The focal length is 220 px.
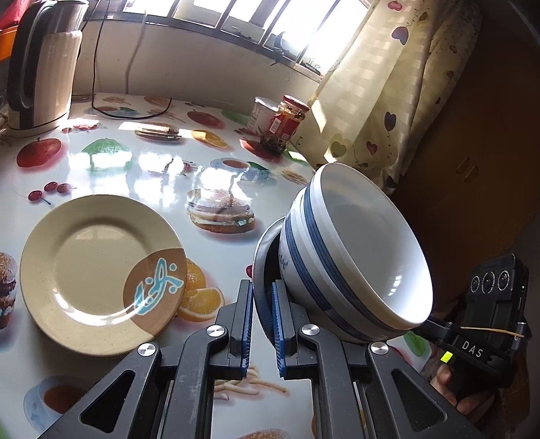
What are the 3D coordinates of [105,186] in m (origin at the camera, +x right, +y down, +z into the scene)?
(-0.198, -0.042, 0.215)

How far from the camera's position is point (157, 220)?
0.188 meters

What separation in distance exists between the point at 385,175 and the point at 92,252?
0.774 meters

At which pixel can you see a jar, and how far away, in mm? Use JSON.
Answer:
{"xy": [286, 124], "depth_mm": 457}

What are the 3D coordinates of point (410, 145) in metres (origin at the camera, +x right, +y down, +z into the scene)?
(0.660, -0.351, 0.858)

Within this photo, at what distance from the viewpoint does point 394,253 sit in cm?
15.3

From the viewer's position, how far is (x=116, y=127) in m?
0.302

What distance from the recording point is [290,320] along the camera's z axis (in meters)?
0.082

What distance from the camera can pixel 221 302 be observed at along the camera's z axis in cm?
19.8

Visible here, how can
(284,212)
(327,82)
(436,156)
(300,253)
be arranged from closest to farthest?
(300,253) → (284,212) → (327,82) → (436,156)

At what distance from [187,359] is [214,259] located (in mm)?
174

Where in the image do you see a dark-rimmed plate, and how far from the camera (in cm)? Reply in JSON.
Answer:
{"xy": [262, 266], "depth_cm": 12.0}

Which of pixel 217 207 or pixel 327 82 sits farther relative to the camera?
pixel 327 82

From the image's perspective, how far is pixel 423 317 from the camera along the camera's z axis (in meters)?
0.098

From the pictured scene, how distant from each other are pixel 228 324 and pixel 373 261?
12.1cm

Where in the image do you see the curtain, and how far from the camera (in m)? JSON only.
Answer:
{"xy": [389, 76], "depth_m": 0.534}

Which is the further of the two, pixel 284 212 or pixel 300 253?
pixel 284 212

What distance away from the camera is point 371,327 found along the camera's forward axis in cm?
8.6

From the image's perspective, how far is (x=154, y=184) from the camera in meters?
0.260

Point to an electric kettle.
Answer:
(40, 66)

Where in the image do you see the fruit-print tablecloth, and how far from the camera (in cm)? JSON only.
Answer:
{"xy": [146, 175], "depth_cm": 26.3}

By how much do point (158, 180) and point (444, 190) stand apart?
3.534ft
